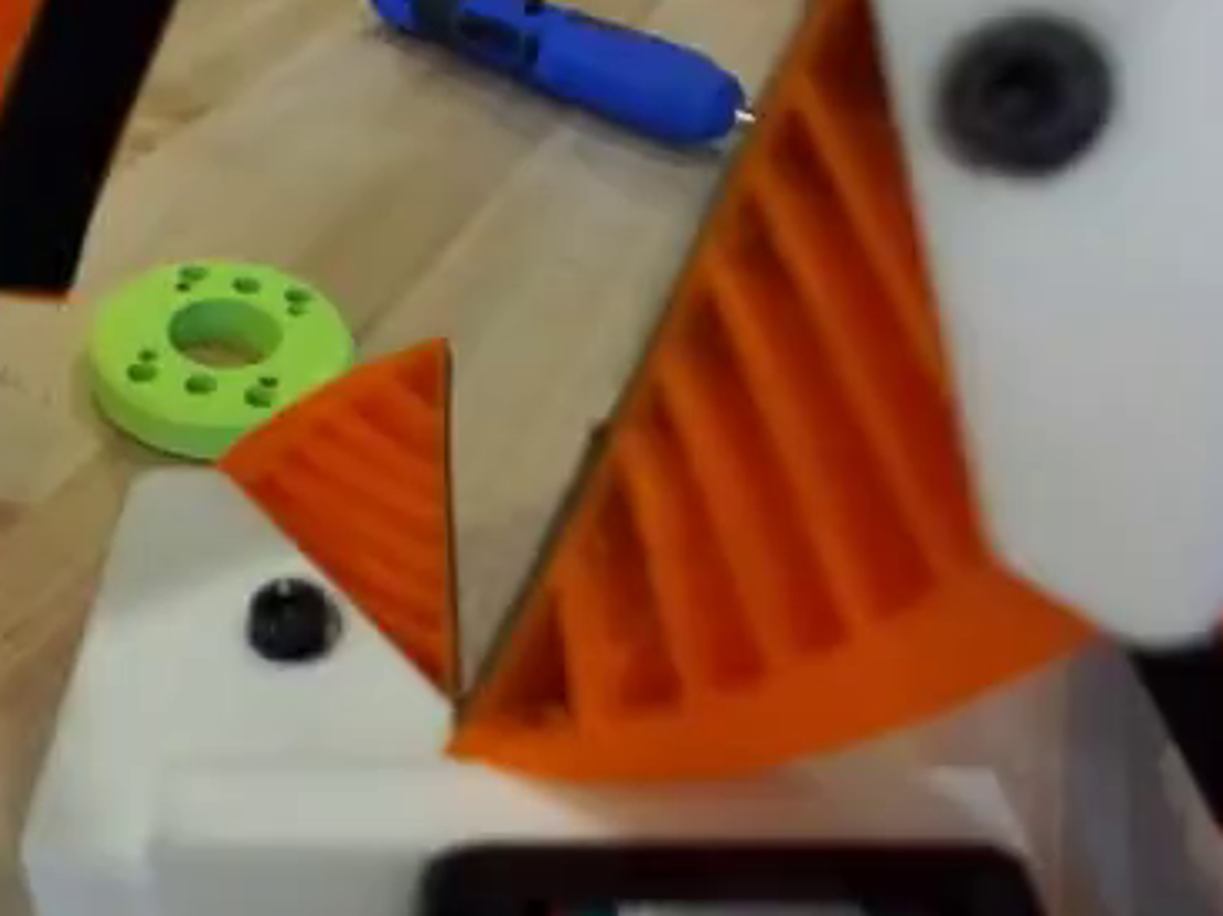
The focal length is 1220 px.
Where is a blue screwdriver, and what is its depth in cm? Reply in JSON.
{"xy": [616, 71], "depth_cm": 59.8}
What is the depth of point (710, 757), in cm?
11.3
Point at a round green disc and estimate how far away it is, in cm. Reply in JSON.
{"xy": [215, 342], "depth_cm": 43.2}
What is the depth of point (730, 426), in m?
0.107
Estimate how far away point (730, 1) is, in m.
0.786
